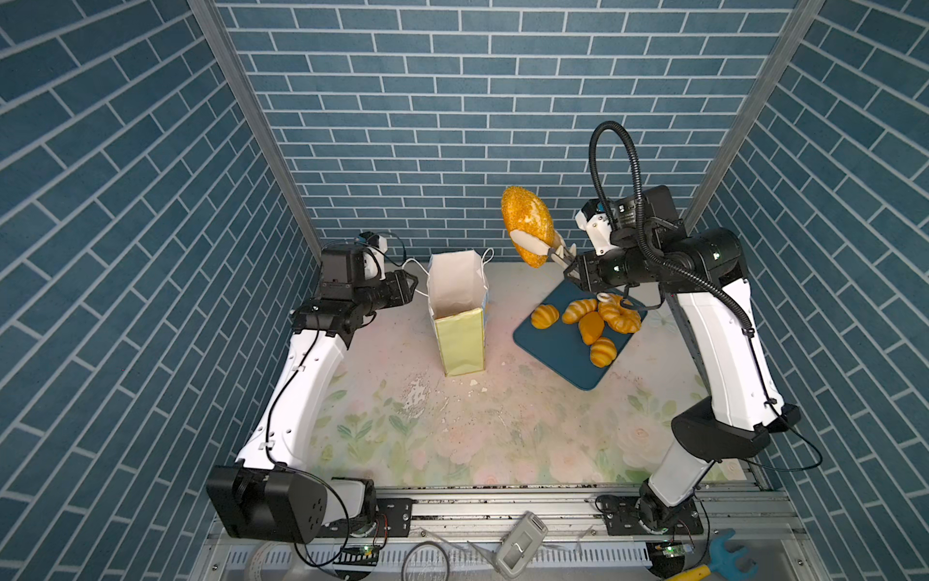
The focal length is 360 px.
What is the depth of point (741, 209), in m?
0.923
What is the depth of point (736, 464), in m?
0.826
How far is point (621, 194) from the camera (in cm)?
107.7
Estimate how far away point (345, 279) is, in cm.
55.8
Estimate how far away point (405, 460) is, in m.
0.834
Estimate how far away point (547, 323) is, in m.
1.061
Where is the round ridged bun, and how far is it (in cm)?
(544, 317), 104.7 cm
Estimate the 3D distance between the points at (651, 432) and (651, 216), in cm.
63.9
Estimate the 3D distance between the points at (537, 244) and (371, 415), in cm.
59.6
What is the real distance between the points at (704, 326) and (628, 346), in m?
0.617
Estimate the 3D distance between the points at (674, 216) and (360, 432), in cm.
81.5
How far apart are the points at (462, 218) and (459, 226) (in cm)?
3.2
